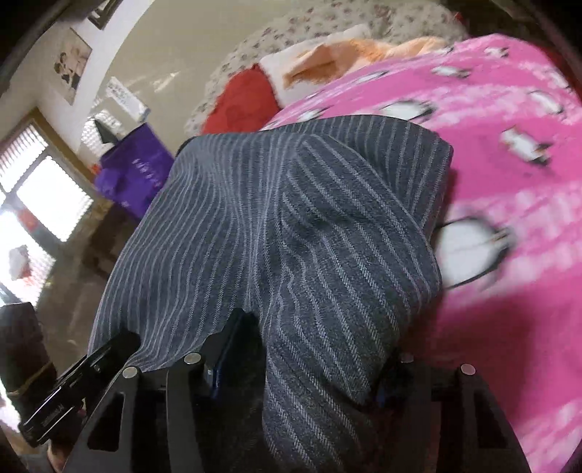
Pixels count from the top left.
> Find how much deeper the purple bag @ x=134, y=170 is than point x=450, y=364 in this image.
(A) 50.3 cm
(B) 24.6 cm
(A)
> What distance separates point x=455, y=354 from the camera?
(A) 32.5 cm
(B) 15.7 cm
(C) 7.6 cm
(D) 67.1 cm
(C)
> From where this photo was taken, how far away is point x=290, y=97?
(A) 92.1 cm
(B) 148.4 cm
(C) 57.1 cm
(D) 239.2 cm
(C)
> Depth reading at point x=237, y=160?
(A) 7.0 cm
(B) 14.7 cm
(B)
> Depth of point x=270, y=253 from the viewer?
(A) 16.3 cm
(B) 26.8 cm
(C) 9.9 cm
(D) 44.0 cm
(C)
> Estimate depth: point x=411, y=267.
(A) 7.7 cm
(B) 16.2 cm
(A)
